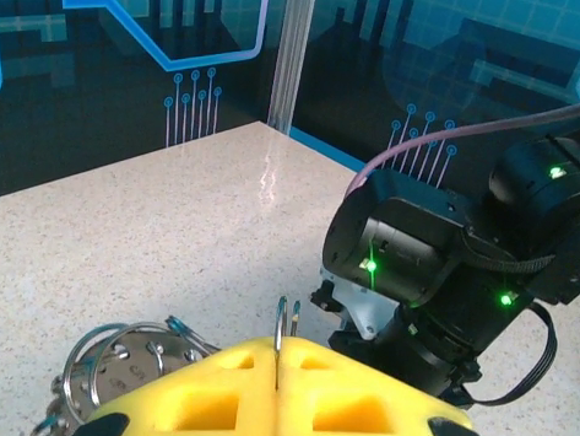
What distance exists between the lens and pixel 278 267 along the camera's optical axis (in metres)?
0.625

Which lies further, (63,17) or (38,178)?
(38,178)

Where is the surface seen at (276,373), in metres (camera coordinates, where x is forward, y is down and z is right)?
(0.077, 0.024, -0.002)

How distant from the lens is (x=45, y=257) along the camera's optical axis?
0.564 m

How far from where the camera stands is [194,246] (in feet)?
2.068

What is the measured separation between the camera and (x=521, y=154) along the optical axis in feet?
0.935

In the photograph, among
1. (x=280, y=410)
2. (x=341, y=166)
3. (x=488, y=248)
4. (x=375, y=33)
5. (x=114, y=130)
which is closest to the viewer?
(x=280, y=410)

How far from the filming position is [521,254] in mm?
269

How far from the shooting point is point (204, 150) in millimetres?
849

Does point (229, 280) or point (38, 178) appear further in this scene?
point (38, 178)

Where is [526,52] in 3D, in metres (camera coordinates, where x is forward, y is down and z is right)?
(0.685, -0.240, 0.342)

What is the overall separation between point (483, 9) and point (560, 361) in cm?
49.4

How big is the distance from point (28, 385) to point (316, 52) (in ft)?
2.433

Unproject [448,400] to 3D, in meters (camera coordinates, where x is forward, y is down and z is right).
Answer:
(0.350, 0.129, 0.112)

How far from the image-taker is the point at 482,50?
0.723 metres

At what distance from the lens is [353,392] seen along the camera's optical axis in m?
0.073

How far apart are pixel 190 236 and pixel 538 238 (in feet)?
1.545

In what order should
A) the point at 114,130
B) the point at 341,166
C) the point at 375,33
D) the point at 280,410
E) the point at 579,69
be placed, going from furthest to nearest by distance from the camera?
the point at 341,166 → the point at 375,33 → the point at 114,130 → the point at 579,69 → the point at 280,410

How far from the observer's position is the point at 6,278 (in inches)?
20.72

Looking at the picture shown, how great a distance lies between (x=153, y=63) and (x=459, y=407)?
63.0 centimetres

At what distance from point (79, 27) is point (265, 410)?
2.217 ft

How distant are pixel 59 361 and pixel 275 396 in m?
0.456

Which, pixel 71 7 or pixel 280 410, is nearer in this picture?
pixel 280 410
